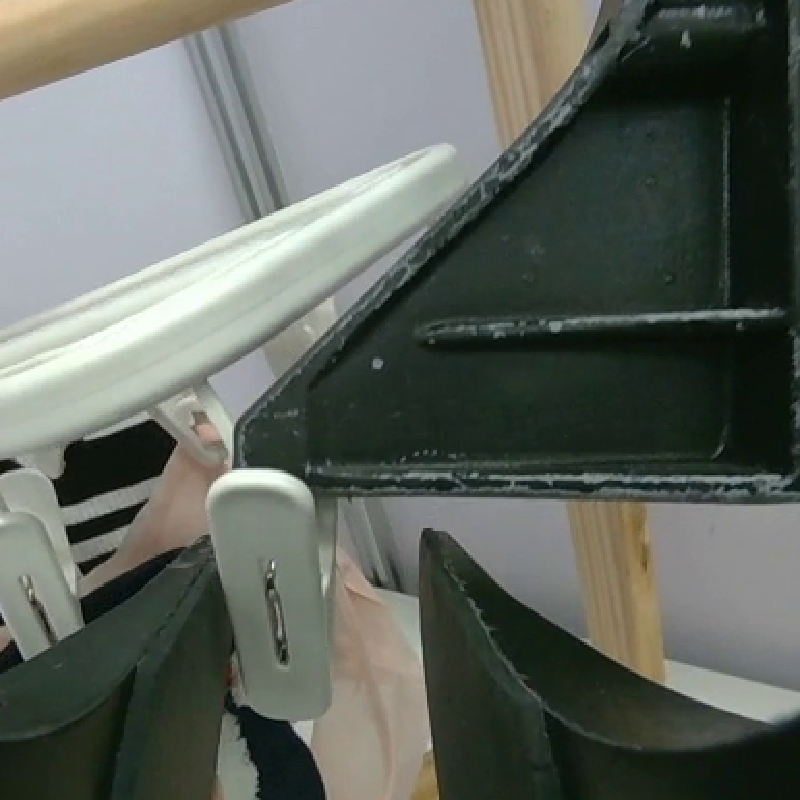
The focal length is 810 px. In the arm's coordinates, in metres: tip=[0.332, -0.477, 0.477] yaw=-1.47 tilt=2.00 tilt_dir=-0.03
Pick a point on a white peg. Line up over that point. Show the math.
White peg: pixel (272, 593)
Where the gripper would land: (322, 553)
Gap right in the picture ≈ -0.006 m
Gap up in the picture ≈ -0.021 m
Picture right, in the arm's axes = (cos(yaw), sin(yaw)) = (cos(-1.47), sin(-1.47)) = (0.101, -0.995)
Picture up, in the arm's axes = (-sin(yaw), cos(yaw)) = (0.995, 0.101)
Move = gap right × picture right + gap up × picture up = -0.006 × (0.101, -0.995) + (-0.021) × (0.995, 0.101) = (-0.022, 0.004) m
Target = tip + move = (0.332, -0.477) + (-0.022, 0.004) = (0.310, -0.473) m
Distance to move = √((-0.022)² + 0.004²) = 0.022 m
Lined up before the move (within 0.02 m)? 0.022 ≥ 0.02, so no
